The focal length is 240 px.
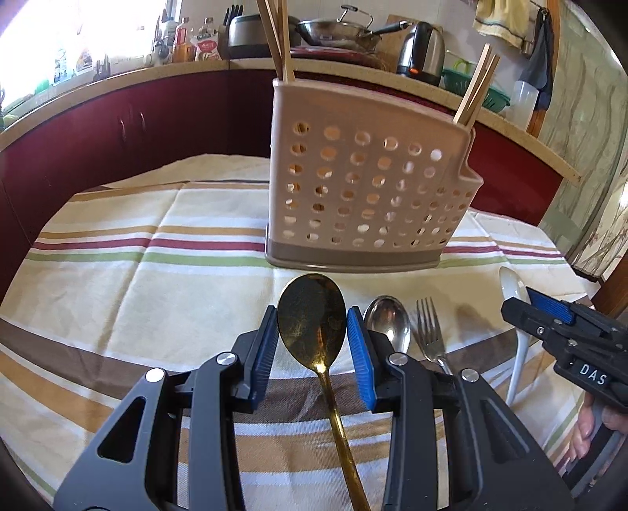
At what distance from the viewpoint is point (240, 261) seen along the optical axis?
209 millimetres

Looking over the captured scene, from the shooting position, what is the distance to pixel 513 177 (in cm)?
45.1

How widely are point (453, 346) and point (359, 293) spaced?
0.098 m

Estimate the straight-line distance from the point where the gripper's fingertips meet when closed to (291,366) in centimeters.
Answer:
4.6

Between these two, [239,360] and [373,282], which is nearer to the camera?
[239,360]

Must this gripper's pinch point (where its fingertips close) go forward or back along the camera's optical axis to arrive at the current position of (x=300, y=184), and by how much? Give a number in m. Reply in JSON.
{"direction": "forward", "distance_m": 0.031}

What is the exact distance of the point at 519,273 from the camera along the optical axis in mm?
259

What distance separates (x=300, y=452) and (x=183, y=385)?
3.50 inches

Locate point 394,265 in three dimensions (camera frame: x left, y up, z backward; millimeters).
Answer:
(-79, -11, -226)

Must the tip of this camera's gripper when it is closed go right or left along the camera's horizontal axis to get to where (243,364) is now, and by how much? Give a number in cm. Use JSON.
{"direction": "left", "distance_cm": 2.5}

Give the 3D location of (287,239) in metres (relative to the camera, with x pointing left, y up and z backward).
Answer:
(0.021, 0.012, -0.196)

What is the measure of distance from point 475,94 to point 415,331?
235mm

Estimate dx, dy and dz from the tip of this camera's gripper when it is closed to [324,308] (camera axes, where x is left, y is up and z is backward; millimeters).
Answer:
(-6, 9, 15)

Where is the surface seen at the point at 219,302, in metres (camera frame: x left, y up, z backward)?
(0.073, -0.038, -0.175)

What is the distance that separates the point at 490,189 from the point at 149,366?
0.749 meters

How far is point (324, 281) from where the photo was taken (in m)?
0.122

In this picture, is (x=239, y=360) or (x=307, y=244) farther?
(x=307, y=244)

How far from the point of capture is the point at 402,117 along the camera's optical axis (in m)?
0.125

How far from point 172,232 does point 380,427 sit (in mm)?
254

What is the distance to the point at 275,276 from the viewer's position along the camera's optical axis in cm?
20.3

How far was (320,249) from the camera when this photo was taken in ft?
0.669

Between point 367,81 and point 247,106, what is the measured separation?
1.419 ft

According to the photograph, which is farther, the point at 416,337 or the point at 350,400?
the point at 416,337

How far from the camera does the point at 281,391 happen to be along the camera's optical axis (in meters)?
0.135

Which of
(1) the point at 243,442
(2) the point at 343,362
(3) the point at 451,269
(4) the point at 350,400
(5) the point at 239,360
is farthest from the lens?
(3) the point at 451,269

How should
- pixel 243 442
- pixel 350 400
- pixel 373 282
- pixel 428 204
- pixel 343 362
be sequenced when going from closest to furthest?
pixel 243 442 < pixel 350 400 < pixel 343 362 < pixel 428 204 < pixel 373 282

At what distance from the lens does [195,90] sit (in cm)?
57.7
